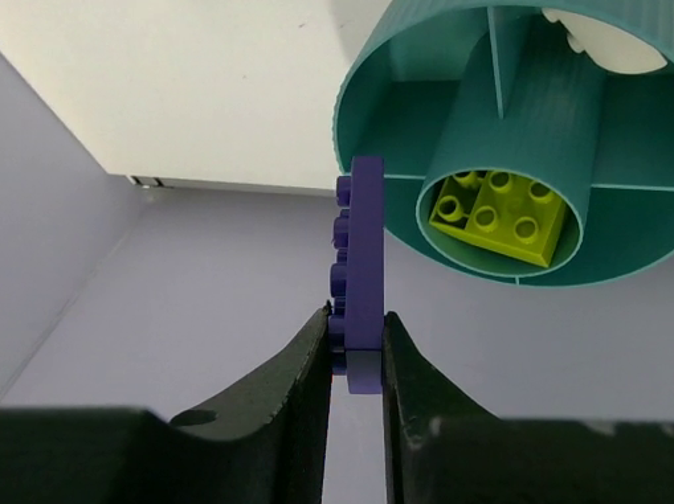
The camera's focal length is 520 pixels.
Reading the image from its top edge downward, does the lime green brick located at (503, 213) come before the purple lego located at (356, 322)? Answer: Yes
Suppose you list the objects from nearest to farthest relative to the camera. Is the purple lego located at (356, 322) listed later than the lime green brick located at (503, 213)? Answer: No
From the camera's view, does putting your hand on the right side of the purple lego located at (356, 322) and pushing move the purple lego located at (356, 322) toward the lime green brick located at (503, 213)? Answer: No
Zoomed in at the top of this image and scrolling down, which of the purple lego located at (356, 322) or the lime green brick located at (503, 213) comes into view first? Answer: The lime green brick
If the column index for the purple lego located at (356, 322) were accidentally copied from the lime green brick located at (503, 213), would it be too small or too large, with columns numbered left to right? Answer: Too large
